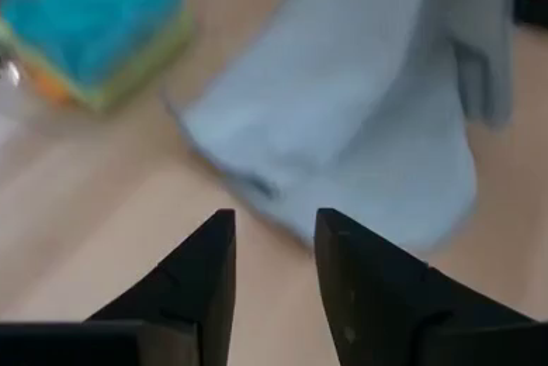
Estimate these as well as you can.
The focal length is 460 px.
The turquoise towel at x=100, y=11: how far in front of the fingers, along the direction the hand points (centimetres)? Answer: 38.1 centimetres
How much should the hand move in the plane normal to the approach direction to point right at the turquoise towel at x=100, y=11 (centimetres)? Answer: left 14.2 centimetres, up 3.6 centimetres
